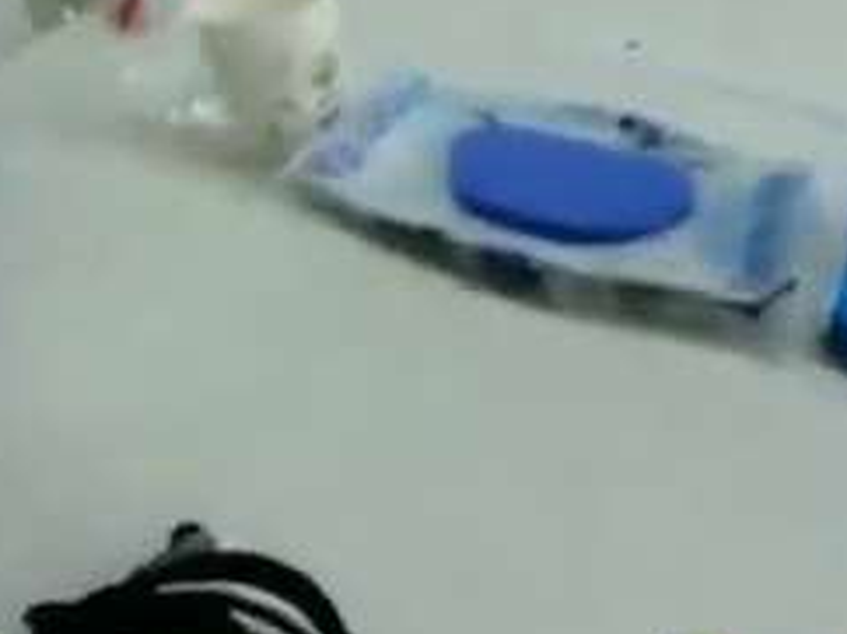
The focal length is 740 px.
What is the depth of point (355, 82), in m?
0.41
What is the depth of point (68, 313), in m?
0.30
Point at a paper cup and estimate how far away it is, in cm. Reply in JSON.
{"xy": [278, 29], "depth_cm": 30.3}
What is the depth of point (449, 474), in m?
0.21
